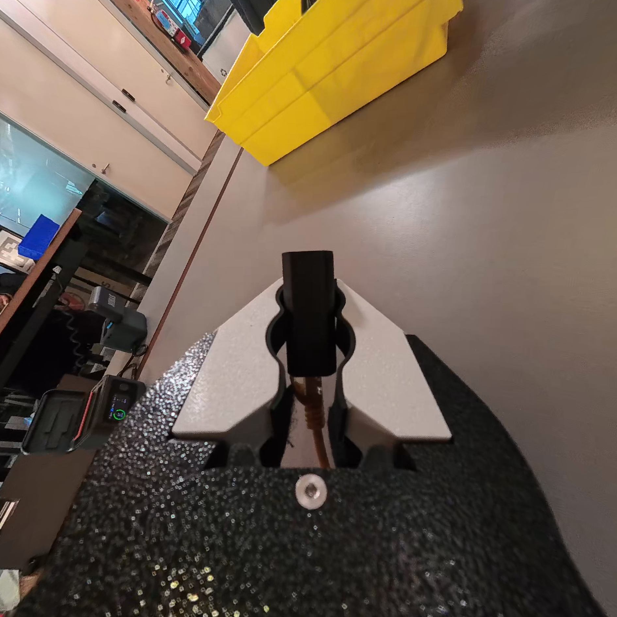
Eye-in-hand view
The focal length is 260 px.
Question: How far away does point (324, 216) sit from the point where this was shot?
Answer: 26.7 centimetres, roughly.

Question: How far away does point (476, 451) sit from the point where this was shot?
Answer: 6.0 centimetres, roughly.

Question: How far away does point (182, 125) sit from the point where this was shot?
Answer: 405.5 centimetres, roughly.

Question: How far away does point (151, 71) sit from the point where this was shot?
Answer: 375.9 centimetres, roughly.

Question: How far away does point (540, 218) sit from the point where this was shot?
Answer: 14.1 centimetres, roughly.

